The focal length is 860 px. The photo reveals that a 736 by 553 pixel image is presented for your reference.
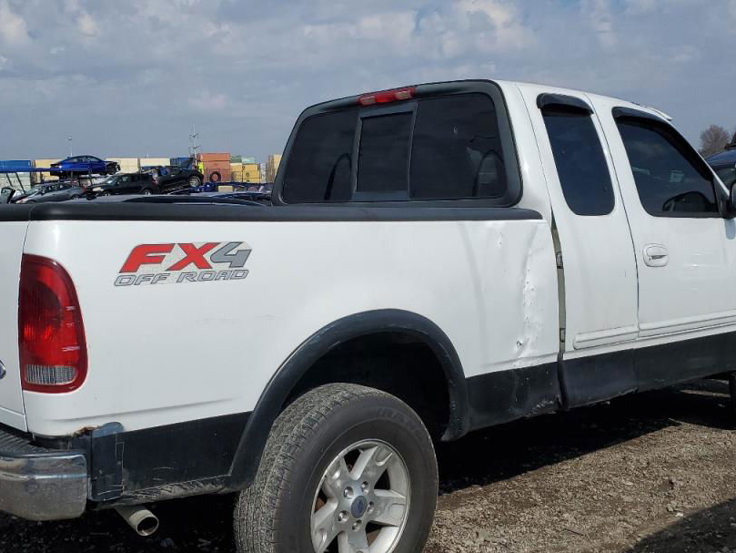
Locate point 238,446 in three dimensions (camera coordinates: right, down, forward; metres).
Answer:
(-0.43, 0.56, 2.78)

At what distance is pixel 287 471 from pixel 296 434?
13cm

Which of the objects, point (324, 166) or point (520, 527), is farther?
point (324, 166)

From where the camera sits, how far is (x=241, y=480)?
2.80 m

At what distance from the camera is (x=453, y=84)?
4.22 metres

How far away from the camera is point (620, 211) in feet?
14.1

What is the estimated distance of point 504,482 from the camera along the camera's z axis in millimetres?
4756

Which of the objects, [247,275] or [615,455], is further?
[615,455]

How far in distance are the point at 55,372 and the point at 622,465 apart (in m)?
3.65

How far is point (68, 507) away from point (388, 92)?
9.24 feet

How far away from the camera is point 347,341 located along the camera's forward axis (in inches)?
123

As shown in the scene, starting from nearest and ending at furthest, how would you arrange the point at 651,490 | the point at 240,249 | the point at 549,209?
the point at 240,249 → the point at 549,209 → the point at 651,490

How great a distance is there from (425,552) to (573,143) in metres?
2.07

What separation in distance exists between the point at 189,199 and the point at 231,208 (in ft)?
9.98

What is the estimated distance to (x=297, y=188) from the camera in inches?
201

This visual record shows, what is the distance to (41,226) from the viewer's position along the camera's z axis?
2.44 m

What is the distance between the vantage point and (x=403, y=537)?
3246 mm

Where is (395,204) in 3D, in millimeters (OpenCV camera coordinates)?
(137, -363, 4408)

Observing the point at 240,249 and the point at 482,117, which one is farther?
the point at 482,117

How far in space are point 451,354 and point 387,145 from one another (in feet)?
5.01

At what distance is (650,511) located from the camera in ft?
14.1

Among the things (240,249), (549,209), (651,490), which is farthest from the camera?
(651,490)

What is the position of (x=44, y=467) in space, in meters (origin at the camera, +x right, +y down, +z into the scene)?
(-0.94, 0.55, 2.42)
